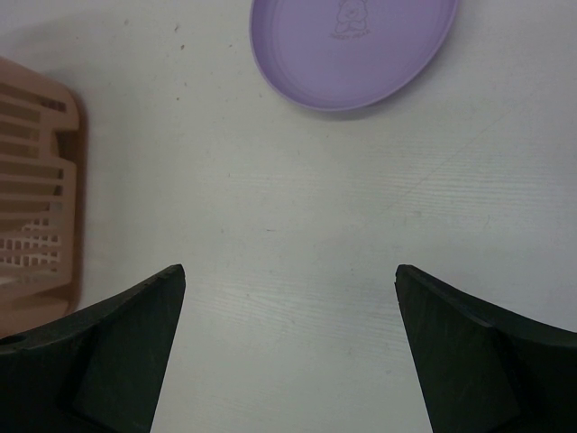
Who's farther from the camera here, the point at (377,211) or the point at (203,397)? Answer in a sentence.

That would be the point at (203,397).

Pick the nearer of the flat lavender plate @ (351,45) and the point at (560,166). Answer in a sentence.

The point at (560,166) is closer.

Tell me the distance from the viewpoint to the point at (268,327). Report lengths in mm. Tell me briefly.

379 millimeters or so.

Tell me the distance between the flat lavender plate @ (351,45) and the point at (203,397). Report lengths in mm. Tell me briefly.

Just about 416 millimeters.

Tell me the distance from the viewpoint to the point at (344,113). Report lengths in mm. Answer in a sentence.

The camera is 347 millimeters from the point at (344,113).

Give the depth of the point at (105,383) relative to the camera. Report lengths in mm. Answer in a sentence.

I'd say 87 millimeters.

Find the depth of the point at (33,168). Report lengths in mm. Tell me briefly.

422 millimeters.

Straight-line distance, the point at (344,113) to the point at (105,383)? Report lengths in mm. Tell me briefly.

Around 313 millimeters.

